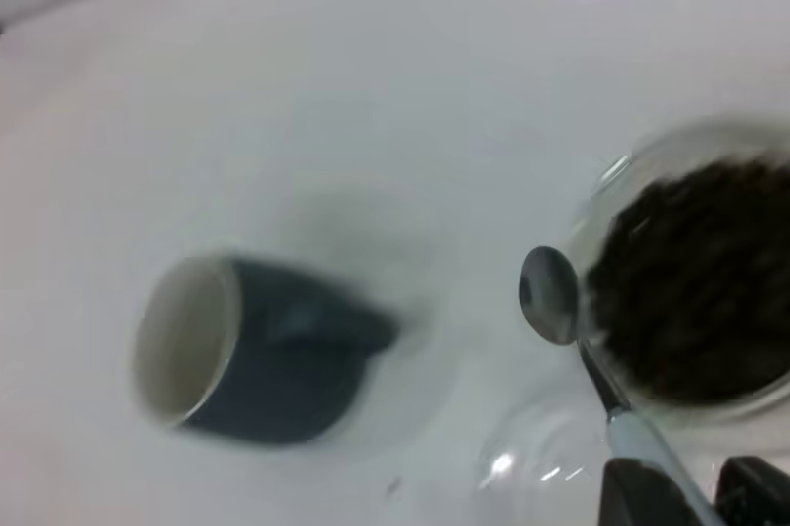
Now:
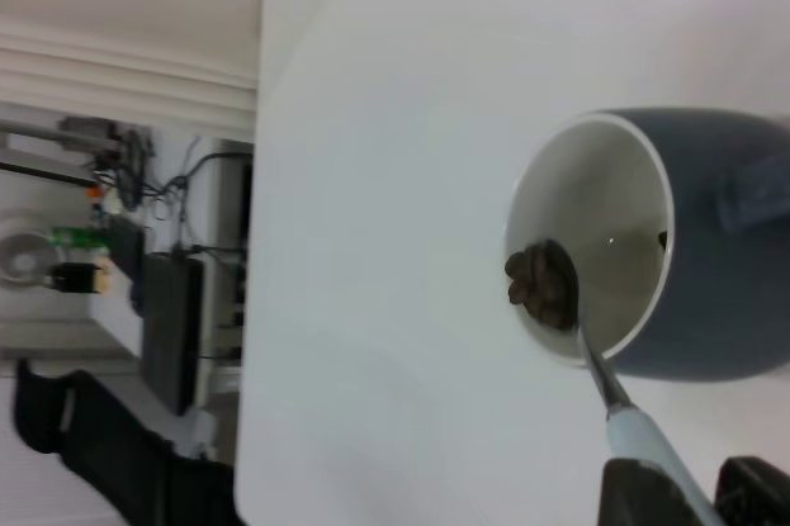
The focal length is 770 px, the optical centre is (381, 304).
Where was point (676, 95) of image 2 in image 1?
[282, 248]
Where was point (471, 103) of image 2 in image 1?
[149, 223]
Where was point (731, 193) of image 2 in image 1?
[271, 315]
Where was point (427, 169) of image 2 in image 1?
[107, 268]
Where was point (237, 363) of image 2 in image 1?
out of view
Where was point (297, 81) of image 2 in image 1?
[1, 170]
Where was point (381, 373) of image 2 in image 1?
[36, 442]
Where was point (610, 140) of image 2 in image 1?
[211, 271]
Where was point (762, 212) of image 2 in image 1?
[285, 328]
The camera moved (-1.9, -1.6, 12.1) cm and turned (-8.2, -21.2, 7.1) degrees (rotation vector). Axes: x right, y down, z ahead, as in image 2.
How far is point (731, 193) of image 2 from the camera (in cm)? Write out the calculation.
Match in image 1: (271, 315)
Lens distortion: small
Without the rotation = (271, 315) rotated by (8.2, 21.2, -7.1) degrees = (555, 198)
Disparity in x = 555 − 731 = -176 px
Pixels from centre = 555 − 381 = 174 px
Depth = (focal length × move right − pixels from centre × move ahead) ÷ disparity = (770 × (-1.9) − 174 × 12.1) ÷ (-176) = (-1463 − 2105.4) ÷ (-176) = -3568.4 ÷ (-176) = 20.3 cm
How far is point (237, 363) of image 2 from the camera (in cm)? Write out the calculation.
Match in image 1: out of view, so can't triangulate
Depth ≈ 123.2 cm
